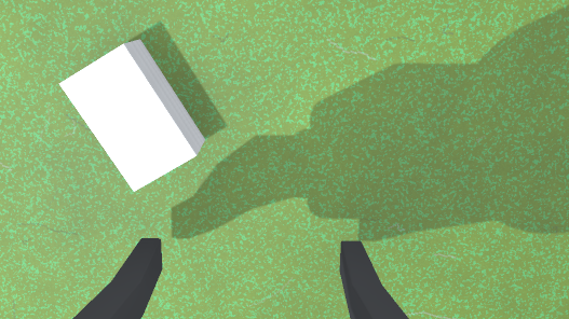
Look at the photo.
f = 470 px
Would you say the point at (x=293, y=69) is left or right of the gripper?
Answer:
right
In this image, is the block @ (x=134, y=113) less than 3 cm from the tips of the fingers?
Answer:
no
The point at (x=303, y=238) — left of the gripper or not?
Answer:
no
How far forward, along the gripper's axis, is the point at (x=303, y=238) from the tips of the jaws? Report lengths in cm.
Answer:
1.8
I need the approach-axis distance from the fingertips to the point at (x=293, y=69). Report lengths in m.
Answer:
0.019
